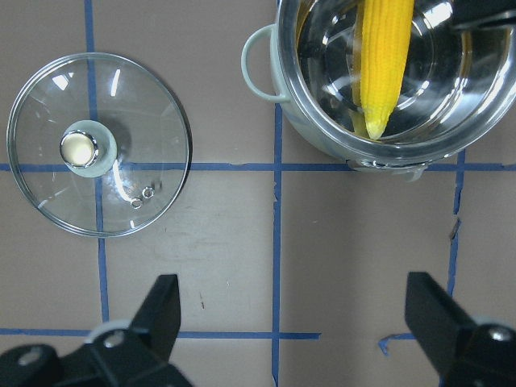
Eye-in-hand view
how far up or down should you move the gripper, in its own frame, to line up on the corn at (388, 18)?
up: 0.165 metres

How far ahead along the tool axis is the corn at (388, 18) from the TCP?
0.262 metres

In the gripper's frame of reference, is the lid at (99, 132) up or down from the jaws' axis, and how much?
up: 0.048 metres

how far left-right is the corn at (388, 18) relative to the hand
right: 0.107 metres

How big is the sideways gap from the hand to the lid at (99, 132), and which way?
left: 0.212 metres

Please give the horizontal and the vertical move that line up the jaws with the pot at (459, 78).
right: 0.193 metres; up: 0.107 metres

